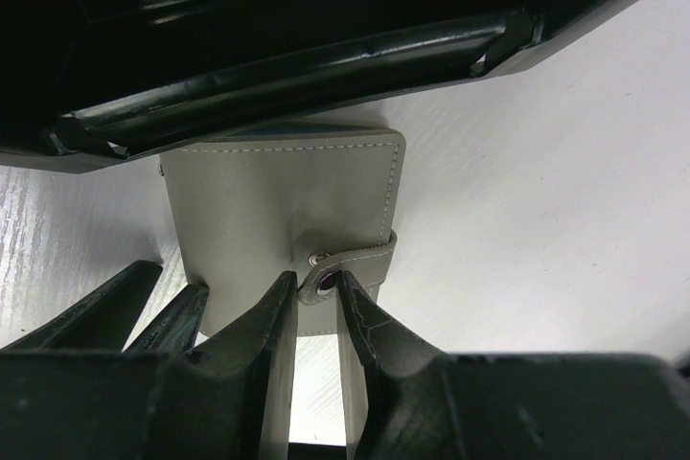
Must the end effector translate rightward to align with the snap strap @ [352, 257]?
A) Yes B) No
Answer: A) Yes
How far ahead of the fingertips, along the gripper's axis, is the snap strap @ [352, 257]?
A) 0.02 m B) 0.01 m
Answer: B) 0.01 m
